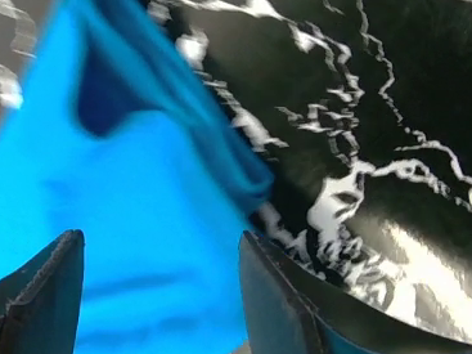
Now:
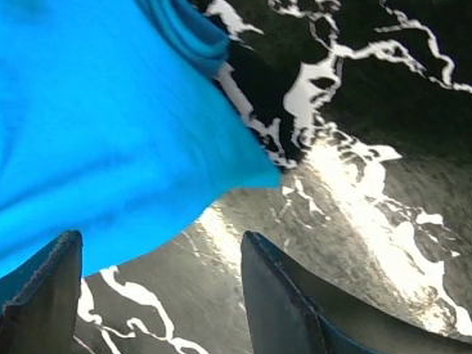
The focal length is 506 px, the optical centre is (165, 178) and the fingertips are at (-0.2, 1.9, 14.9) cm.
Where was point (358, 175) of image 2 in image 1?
[387, 295]
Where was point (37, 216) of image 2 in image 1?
[88, 319]
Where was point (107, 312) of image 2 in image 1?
out of view
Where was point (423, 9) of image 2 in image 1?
[441, 128]
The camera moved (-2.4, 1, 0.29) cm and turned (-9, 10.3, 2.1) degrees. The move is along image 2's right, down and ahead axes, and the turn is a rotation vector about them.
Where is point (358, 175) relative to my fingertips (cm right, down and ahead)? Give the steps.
In image 1: (387, 295)
Lens distortion: small
Corrected for the turn = (387, 295) rotated by (9, -10.3, -2.1) degrees = (284, 203)
Shift in x = 284 - 358 = -74 px
Pixels from centre = 284 - 165 = 119 px
Depth = (focal length * move right - pixels from centre * move ahead) / shift = (506 * (-2.4) - 119 * 0.29) / (-74) = (-1214.4 - 34.51) / (-74) = -1248.91 / (-74) = 16.9 cm
Right of the camera = (x - centre x) * depth / focal length = (358 - 165) * 16.9 / 506 = 6.4 cm
Down from the camera = (y - centre y) * depth / focal length = (175 - 178) * 16.9 / 506 = -0.1 cm
From the fingertips = (right, down, depth) - fingertips = (6.4, -0.1, 16.9) - (-0.2, 1.9, 14.9) = (6.6, -2.0, 2.0) cm
Between the fingers? no
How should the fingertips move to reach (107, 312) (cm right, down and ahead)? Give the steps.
In image 1: out of view, so can't triangulate
Depth by eye: about 27.9 cm
Right of the camera = (x - centre x) * depth / focal length = (107 - 165) * 27.9 / 506 = -3.2 cm
Down from the camera = (y - centre y) * depth / focal length = (312 - 178) * 27.9 / 506 = 7.4 cm
From the fingertips = (right, down, depth) - fingertips = (-3.2, 7.4, 27.9) - (-0.2, 1.9, 14.9) = (-3.0, 5.5, 13.0) cm
Between the fingers? no
